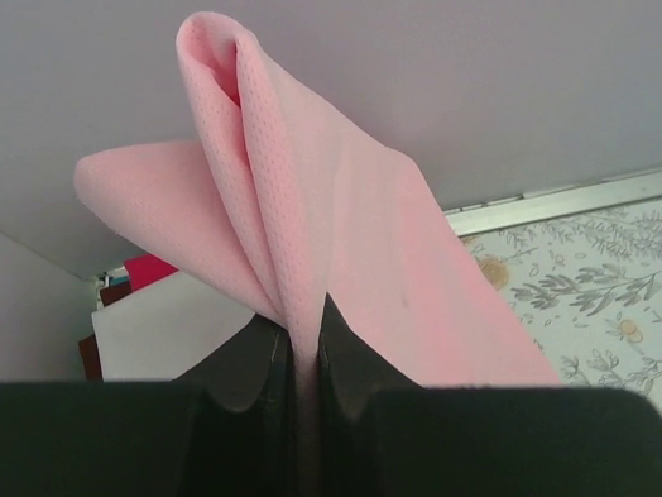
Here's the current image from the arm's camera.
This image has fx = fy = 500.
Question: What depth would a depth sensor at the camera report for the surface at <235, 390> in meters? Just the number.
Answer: 0.07

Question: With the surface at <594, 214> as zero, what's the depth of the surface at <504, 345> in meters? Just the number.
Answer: -0.14

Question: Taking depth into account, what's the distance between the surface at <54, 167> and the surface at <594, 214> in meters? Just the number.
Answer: 0.40

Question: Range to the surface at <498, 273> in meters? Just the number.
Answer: 0.40

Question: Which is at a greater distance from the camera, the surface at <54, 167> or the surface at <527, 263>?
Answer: surface at <527, 263>

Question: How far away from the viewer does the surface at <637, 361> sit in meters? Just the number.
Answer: 0.37

